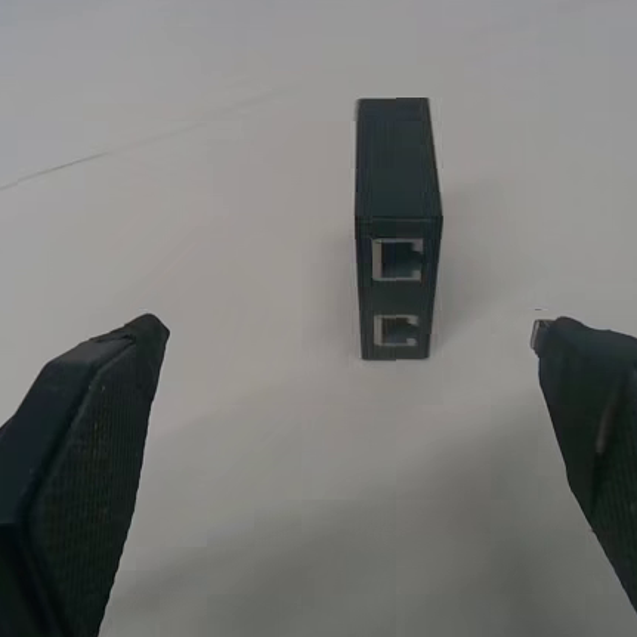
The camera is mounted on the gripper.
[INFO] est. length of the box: 6.8 cm
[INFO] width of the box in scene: 1.9 cm
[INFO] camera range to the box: 12.5 cm
